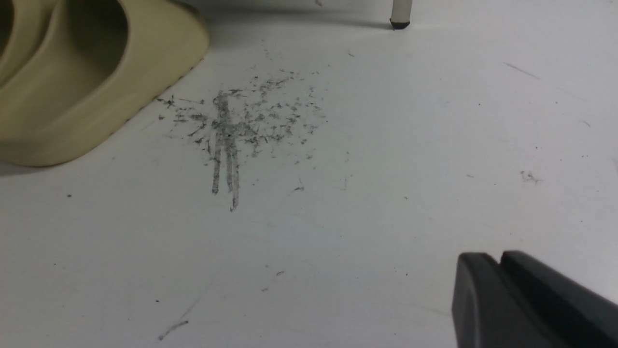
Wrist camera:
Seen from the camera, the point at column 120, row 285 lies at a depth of 262 millimeters.
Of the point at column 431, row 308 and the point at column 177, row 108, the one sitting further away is the point at column 177, row 108.
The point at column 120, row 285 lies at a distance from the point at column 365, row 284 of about 145 millimeters.
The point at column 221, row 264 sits 270 millimeters from the camera.
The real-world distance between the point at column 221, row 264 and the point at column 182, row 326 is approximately 44 millimeters.
